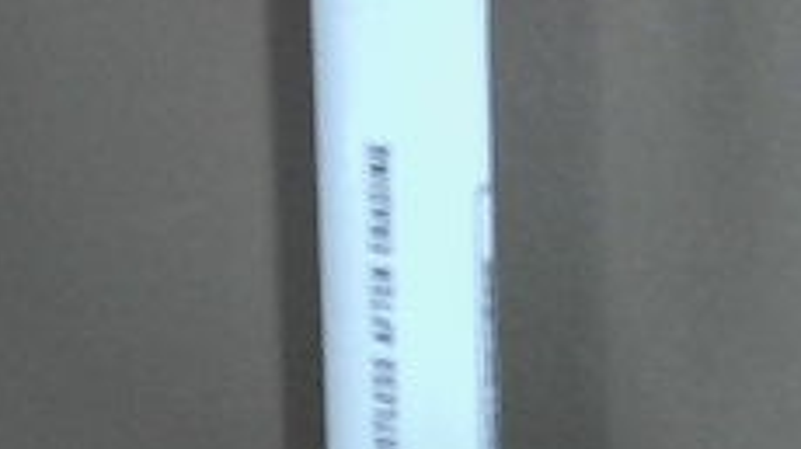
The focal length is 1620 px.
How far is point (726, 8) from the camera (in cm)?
15.6
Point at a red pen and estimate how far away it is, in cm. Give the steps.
Location: (405, 433)
Edge pixels: (322, 441), (499, 437)
Span in the image = sqrt((499 - 322)^2 + (441 - 437)^2) = 177 px
True span: about 1.6 cm
Depth = focal length * true span / span in the image = 1620 * 1.6 / 177 = 14.6 cm
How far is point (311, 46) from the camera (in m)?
0.155
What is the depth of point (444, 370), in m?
0.142
